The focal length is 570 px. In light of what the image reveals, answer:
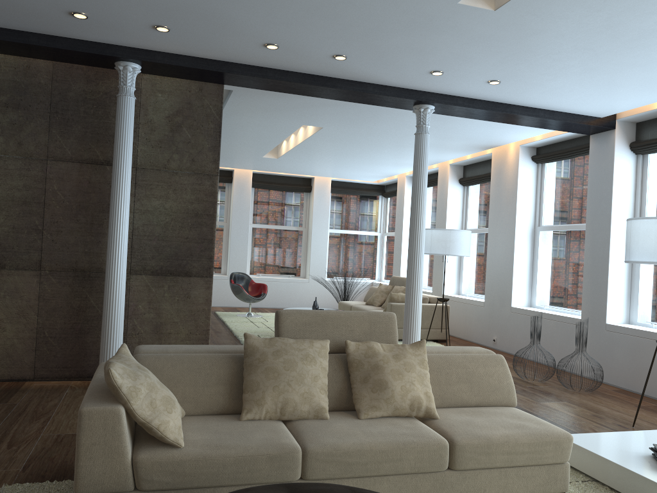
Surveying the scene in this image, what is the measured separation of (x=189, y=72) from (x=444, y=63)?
231cm

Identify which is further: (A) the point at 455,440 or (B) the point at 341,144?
(B) the point at 341,144

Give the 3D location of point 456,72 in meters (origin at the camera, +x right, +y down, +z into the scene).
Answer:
(1.16, -1.57, 5.14)

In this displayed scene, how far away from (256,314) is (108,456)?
8.57 metres

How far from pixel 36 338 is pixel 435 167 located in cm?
756

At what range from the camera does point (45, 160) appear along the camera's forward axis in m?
5.15

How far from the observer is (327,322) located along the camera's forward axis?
349cm

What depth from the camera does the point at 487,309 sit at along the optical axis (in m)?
8.76

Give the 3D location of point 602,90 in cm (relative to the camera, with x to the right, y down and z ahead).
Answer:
(263, -149, 545)

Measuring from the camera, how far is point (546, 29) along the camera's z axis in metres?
4.11

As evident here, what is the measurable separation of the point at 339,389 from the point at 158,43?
3.33m

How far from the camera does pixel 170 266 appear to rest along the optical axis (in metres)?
5.48

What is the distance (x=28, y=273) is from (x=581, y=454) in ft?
15.3

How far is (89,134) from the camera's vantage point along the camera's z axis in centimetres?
526

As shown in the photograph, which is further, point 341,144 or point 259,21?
point 341,144

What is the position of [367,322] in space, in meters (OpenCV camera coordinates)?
(0.25, 0.48, 3.57)

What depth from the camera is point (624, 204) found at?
21.4 feet

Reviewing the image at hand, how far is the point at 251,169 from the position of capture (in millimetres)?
12154

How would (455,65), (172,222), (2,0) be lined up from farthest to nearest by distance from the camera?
1. (172,222)
2. (455,65)
3. (2,0)

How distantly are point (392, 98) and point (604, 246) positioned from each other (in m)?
3.05

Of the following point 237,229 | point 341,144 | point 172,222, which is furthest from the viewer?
point 237,229

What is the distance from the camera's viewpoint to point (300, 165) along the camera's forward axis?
11.3 m

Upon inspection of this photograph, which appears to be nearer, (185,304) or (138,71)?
(138,71)
